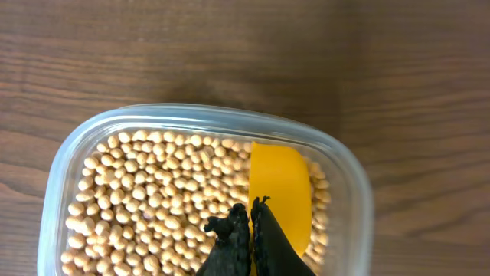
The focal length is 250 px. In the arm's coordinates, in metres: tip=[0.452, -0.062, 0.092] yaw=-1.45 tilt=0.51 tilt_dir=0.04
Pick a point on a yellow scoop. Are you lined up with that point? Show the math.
Yellow scoop: at (279, 176)
Where the gripper would land: (239, 206)
Error right in the image ~ 0.018 m
Error up in the image ~ 0.018 m
Image right, in the arm's axes = (cos(yaw), sin(yaw)) = (cos(-1.45), sin(-1.45)) = (0.121, -0.993)
Image up, in the arm's axes = (-sin(yaw), cos(yaw)) = (0.993, 0.121)
Move = error right * image right + error up * image up = 0.018 * (0.121, -0.993) + 0.018 * (0.993, 0.121) = (0.020, -0.016) m
Goal = tip + move = (0.452, -0.062) + (0.020, -0.016) = (0.472, -0.078) m
Length of the move = sqrt(0.020**2 + (-0.016)**2) = 0.026 m
Lined up (within 0.02 m)? 0.026 >= 0.02, so no
